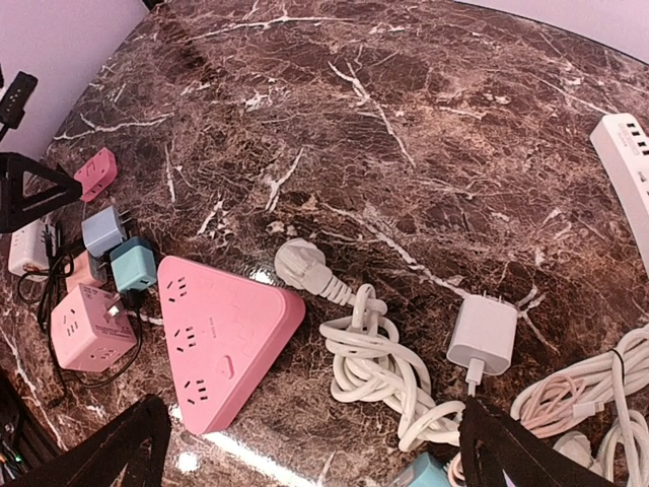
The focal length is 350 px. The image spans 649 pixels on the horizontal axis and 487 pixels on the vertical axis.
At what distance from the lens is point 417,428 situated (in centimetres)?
18.1

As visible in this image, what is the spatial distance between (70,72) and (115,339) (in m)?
0.553

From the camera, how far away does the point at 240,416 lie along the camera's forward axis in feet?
0.829

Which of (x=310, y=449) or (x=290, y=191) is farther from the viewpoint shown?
(x=290, y=191)

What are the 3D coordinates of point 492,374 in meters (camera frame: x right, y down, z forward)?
(0.121, 0.089, 0.204)

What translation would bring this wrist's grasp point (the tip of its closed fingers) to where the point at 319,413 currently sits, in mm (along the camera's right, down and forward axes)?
(3, 75, 147)

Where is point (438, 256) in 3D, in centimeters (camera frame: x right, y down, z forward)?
(9.6, 0.9, 26.0)

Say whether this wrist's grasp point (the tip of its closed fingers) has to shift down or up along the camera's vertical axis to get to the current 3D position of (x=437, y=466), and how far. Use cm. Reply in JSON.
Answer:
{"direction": "down", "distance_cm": 8.7}

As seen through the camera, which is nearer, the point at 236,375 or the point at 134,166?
the point at 236,375

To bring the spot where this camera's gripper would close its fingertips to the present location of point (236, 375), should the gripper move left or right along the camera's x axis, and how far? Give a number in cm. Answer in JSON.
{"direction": "left", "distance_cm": 5.4}

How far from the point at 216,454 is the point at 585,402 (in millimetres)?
279

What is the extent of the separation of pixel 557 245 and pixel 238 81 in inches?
14.92

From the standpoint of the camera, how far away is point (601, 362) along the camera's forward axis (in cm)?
17.3

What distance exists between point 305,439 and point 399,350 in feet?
0.351

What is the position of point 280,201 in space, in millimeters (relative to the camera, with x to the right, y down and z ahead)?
(-31, -38, 310)

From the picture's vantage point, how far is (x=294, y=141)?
1.080ft

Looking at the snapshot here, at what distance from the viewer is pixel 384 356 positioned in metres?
0.217

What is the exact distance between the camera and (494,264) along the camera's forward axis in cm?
24.7

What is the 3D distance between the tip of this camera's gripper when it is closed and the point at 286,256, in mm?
142

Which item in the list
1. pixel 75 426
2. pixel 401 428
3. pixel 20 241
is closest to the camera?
pixel 401 428

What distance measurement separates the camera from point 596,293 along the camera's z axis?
0.216m

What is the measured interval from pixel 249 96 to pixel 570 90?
1.180 feet

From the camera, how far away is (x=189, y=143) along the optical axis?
0.365 metres

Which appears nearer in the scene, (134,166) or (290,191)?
(290,191)

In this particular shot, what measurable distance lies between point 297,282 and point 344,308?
5.6 centimetres

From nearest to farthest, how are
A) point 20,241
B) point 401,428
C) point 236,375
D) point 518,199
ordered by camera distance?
point 401,428
point 236,375
point 518,199
point 20,241

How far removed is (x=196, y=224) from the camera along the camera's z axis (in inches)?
12.74
